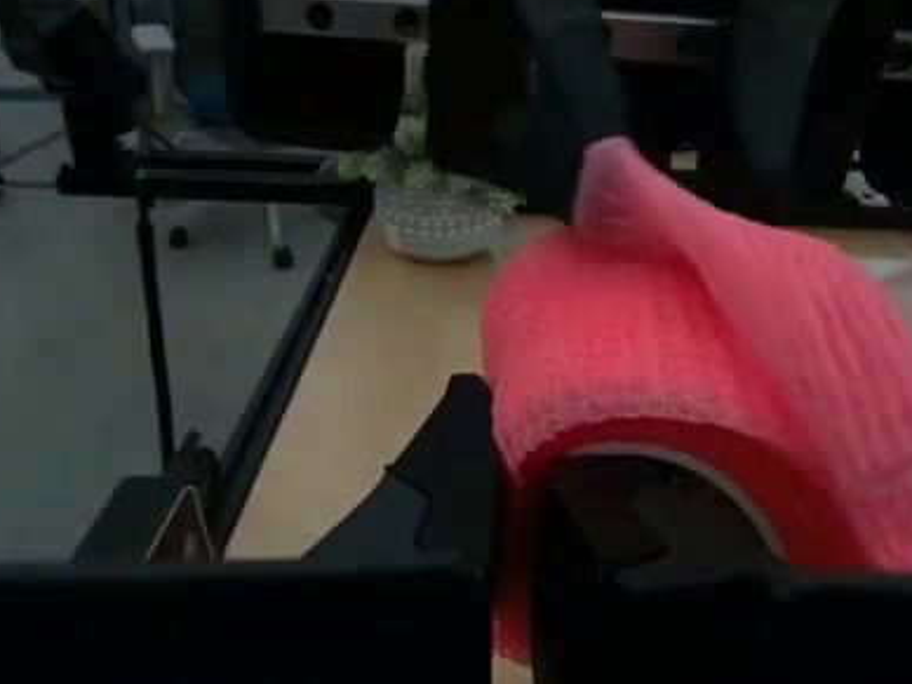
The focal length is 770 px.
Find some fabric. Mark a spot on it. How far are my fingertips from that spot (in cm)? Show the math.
Where the fingertips would meet: pixel (496, 409), depth ≈ 10.9 cm
Fabric: pixel (722, 379), depth ≈ 7.8 cm
Ahead = object depth − fingertip depth = 7.8 − 10.9 = -3.1 cm
Right of the fingertips ≈ 2.0 cm
Down from the fingertips ≈ -0.8 cm
Total distance = √(ahead² + right² + down²) = √((-3.1)² + 2.0² + (-0.8)²) = 3.8 cm
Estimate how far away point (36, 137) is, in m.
3.061
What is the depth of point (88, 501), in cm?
138.1
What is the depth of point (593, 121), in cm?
9.7
